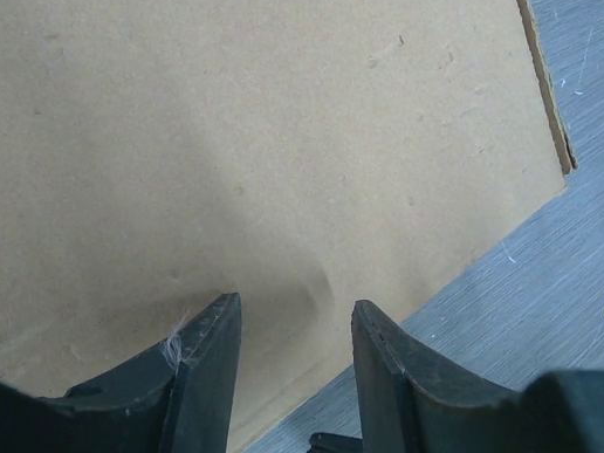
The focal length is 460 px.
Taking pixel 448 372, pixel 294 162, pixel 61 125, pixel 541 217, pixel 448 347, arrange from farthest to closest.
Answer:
pixel 541 217 > pixel 448 347 > pixel 294 162 > pixel 61 125 > pixel 448 372

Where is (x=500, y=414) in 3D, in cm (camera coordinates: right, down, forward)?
(1.9, 1.8, 4.3)

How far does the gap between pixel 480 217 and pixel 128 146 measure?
0.138 meters

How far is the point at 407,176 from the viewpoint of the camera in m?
0.171

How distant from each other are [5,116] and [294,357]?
0.110 m

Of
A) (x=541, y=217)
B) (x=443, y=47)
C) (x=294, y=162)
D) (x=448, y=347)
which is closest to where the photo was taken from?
(x=294, y=162)

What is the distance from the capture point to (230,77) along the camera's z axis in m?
0.139

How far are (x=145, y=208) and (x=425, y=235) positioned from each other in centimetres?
10.4

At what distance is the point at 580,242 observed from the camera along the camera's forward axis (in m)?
0.328

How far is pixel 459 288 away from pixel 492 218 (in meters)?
0.095

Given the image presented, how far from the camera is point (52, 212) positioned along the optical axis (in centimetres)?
11.9

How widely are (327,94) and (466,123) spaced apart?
0.208 feet

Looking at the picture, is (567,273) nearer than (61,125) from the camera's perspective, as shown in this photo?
No

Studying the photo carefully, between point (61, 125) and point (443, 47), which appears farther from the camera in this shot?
point (443, 47)

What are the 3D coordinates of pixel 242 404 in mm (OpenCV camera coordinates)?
(-19, 59, 148)

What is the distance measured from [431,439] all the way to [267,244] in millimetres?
96

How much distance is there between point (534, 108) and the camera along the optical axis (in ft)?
0.656

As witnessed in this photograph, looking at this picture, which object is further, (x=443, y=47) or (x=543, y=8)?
(x=543, y=8)

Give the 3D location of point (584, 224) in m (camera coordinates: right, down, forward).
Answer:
(0.203, -0.002, 0.328)

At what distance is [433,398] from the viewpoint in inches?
2.55

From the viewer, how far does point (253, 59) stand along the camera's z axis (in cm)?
14.2

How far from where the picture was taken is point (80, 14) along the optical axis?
0.390 ft

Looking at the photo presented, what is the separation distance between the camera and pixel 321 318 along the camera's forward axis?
0.159 m
